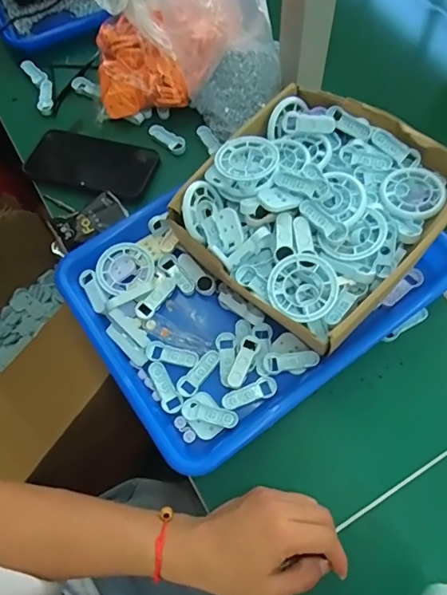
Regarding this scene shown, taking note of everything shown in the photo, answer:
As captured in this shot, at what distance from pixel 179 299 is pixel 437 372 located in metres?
0.252

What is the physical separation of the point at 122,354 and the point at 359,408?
224 mm

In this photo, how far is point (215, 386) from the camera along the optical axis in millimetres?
426

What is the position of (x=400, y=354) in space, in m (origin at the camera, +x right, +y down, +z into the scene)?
(0.165, 0.053, 0.432)

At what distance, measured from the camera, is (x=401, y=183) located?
0.425 m

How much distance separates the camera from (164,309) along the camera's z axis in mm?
461

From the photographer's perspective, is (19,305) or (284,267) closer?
(284,267)

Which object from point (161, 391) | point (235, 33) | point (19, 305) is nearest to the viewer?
point (161, 391)

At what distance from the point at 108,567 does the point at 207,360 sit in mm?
182

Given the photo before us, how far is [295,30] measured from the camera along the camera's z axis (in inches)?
17.84

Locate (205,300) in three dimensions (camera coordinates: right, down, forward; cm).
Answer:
(-1.8, 0.3, 46.8)

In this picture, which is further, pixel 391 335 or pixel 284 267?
pixel 391 335

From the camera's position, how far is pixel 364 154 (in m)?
0.437

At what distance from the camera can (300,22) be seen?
1.451 feet

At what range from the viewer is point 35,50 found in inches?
23.44

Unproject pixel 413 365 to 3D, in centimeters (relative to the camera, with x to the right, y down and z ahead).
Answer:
(17.4, 6.3, 42.6)

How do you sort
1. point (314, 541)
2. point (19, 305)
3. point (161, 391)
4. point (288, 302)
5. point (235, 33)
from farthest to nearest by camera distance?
1. point (19, 305)
2. point (235, 33)
3. point (161, 391)
4. point (288, 302)
5. point (314, 541)

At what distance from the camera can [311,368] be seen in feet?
1.386

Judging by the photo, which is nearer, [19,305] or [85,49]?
[85,49]

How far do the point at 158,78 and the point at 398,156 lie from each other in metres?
0.273

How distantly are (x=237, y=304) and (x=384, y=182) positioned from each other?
0.175 meters

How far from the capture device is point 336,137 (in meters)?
0.442

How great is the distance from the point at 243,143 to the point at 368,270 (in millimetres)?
163
